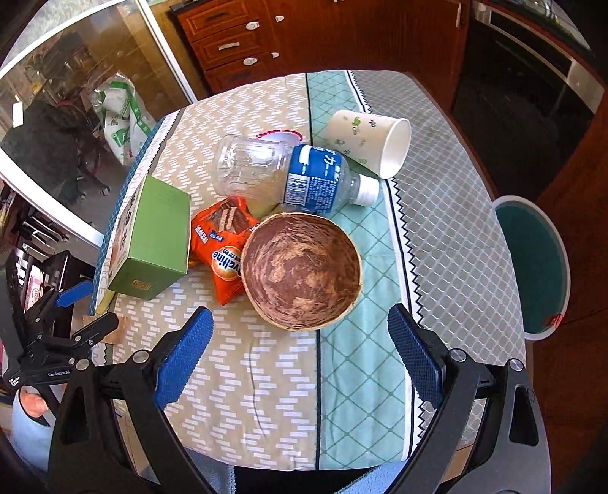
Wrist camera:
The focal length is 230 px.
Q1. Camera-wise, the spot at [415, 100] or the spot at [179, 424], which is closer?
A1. spot at [179, 424]

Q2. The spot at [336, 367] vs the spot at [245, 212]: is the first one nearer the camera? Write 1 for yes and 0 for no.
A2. 1

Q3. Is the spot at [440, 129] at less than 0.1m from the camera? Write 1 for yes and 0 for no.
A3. 0

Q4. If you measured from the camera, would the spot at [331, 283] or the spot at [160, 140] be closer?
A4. spot at [331, 283]

